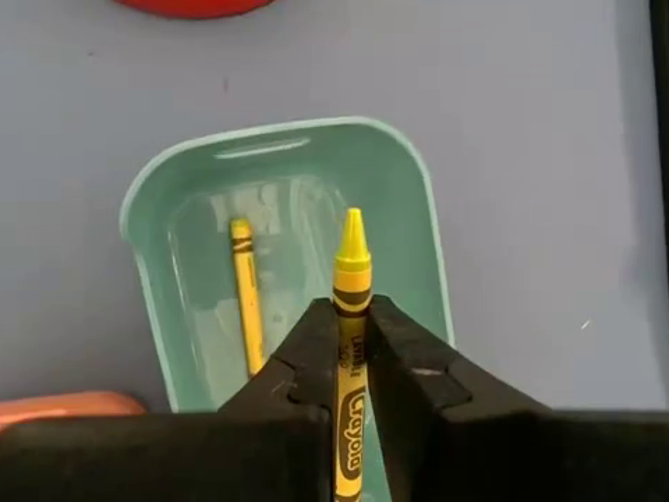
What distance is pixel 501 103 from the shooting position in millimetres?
238

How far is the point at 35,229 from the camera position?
6.69 inches

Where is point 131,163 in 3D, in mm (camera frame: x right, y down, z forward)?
(-83, -36, 180)

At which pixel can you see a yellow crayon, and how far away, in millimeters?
(347,314), 97 millimeters

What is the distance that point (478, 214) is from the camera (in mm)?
238

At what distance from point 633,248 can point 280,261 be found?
0.695 feet

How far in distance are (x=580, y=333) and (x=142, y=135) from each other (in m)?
0.252

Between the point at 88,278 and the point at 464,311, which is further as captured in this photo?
the point at 464,311

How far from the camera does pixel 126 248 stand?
0.182 m

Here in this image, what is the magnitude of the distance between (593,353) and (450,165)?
14.2 centimetres

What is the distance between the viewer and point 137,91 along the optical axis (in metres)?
0.179

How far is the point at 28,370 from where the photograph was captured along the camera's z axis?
172mm

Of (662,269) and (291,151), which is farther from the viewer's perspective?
(662,269)

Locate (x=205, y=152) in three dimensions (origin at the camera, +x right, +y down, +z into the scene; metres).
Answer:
(-0.041, -0.031, 0.142)

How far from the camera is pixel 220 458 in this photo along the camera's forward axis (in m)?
0.035

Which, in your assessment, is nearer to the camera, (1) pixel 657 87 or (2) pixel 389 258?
(2) pixel 389 258

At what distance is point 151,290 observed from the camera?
15.1 cm

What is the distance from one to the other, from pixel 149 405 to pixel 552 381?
0.214 metres
